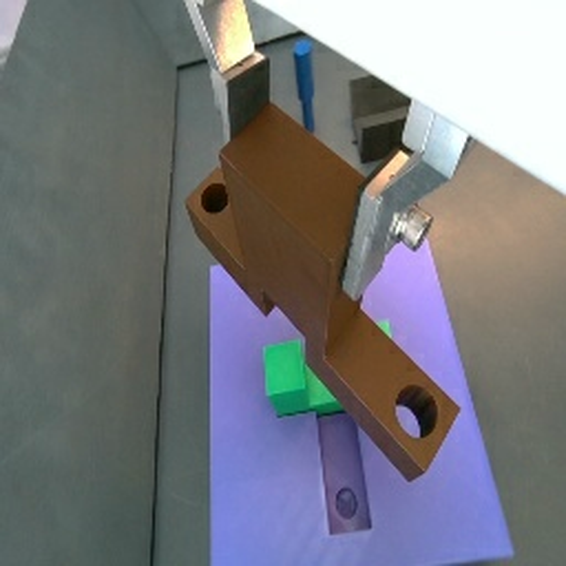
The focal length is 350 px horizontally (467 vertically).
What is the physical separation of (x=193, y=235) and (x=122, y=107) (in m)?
0.176

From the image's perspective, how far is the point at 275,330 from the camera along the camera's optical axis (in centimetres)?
34.3

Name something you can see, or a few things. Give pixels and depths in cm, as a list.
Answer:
- green block [295, 383]: 26.5 cm

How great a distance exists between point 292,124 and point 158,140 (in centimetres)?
41.4

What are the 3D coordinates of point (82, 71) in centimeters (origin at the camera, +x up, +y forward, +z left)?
(21.7, 46.4, 26.2)

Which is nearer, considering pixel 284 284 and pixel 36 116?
pixel 284 284

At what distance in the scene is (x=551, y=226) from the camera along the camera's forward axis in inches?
15.37

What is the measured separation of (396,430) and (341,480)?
0.485 feet

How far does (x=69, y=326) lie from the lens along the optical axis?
1.153 ft

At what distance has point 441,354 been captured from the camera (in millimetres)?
308

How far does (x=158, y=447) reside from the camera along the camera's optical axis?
1.233 ft

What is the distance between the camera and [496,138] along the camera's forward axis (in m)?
0.064

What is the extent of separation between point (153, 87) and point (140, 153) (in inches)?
4.48

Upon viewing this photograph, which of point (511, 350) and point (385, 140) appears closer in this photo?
point (511, 350)

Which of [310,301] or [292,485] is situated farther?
[292,485]

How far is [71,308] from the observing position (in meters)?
0.358

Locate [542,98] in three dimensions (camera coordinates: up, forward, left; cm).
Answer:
(2.3, 5.6, -4.3)

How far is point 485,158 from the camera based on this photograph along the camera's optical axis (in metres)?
0.438
